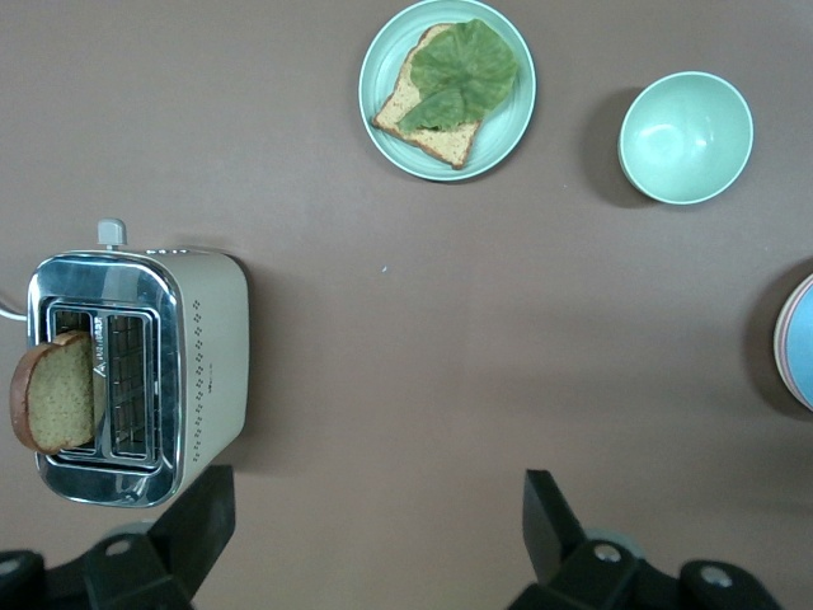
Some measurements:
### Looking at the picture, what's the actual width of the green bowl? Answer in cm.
13.4 centimeters

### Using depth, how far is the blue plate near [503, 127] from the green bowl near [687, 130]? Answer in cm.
20.4 centimeters

